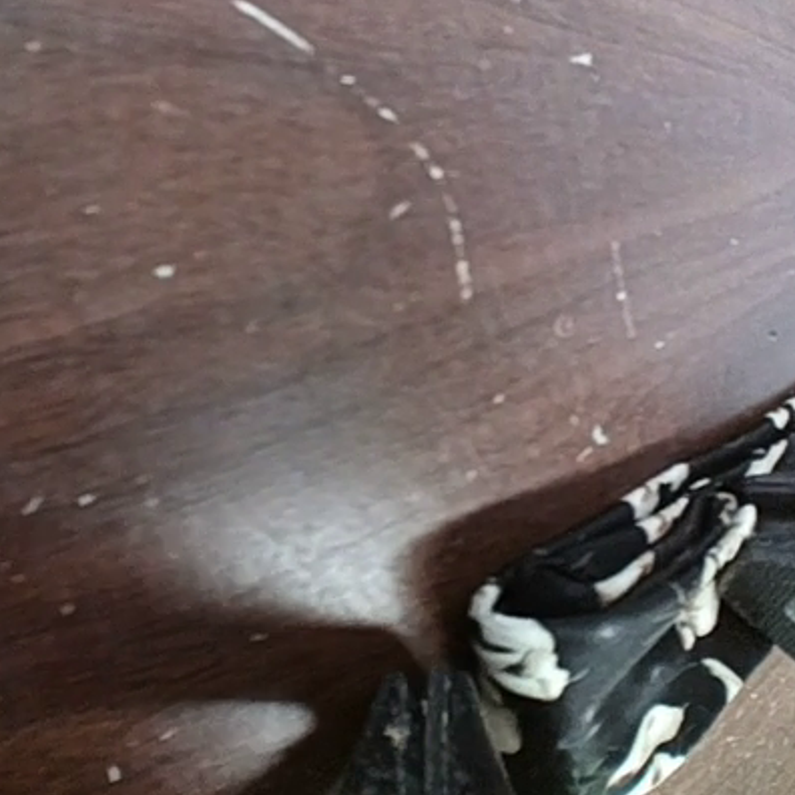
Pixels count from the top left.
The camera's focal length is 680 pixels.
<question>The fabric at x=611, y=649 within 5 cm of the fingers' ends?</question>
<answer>Yes</answer>
